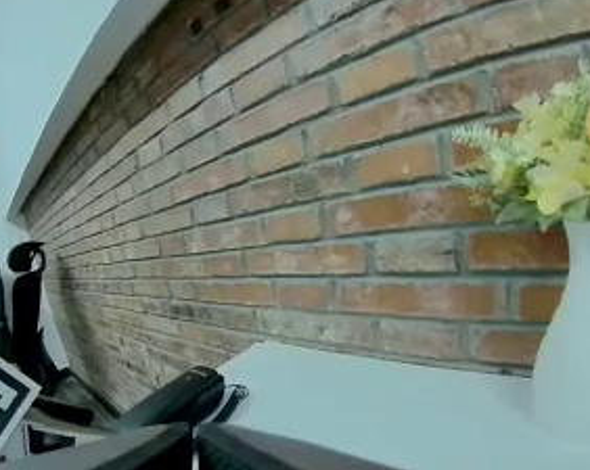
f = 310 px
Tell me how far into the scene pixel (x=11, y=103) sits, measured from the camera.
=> 94.1 cm
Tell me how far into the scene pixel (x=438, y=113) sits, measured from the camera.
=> 36.4 cm
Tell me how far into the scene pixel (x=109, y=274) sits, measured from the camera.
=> 97.5 cm
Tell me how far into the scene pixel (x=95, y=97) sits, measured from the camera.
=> 78.0 cm
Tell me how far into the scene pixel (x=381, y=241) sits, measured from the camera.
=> 43.5 cm
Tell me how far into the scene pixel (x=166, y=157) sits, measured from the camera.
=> 65.4 cm
